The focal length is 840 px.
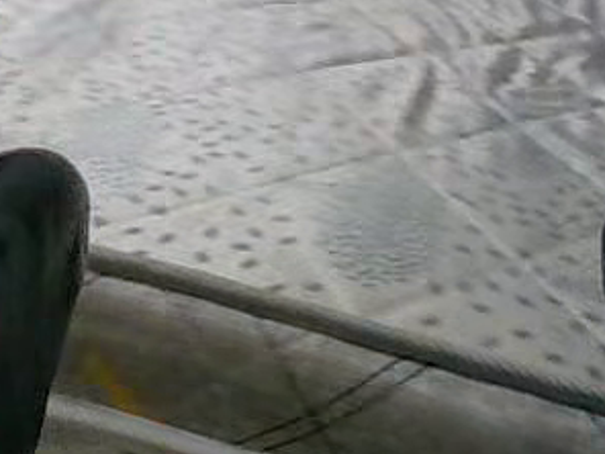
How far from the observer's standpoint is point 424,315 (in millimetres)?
369

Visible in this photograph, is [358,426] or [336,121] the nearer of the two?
[358,426]

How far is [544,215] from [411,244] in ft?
0.274

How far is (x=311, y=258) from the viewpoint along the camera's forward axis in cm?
38.5

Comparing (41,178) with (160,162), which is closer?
(41,178)

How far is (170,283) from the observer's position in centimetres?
35.9

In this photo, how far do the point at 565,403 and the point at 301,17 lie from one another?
1.112 ft

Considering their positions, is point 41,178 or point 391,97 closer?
point 41,178

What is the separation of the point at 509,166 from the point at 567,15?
0.855 feet

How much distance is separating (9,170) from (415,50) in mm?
505

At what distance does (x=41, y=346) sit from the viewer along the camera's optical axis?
87 millimetres

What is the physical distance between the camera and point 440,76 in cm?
54.5

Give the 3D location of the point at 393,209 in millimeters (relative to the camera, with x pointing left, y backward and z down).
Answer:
(-46, -422, -9)

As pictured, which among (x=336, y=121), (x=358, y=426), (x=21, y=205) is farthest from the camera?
(x=336, y=121)

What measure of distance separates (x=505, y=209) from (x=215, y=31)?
0.230 m

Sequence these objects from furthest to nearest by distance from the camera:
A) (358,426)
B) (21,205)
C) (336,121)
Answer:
1. (336,121)
2. (358,426)
3. (21,205)

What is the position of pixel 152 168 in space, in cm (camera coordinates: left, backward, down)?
(7.6, -41.8, -2.9)

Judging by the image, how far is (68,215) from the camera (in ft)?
0.314

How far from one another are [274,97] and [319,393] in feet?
0.660

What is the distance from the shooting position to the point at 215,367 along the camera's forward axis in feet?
1.168

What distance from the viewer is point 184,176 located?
16.38 inches

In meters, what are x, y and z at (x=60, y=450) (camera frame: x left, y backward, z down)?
(0.110, -0.386, 0.101)

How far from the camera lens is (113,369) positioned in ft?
1.193
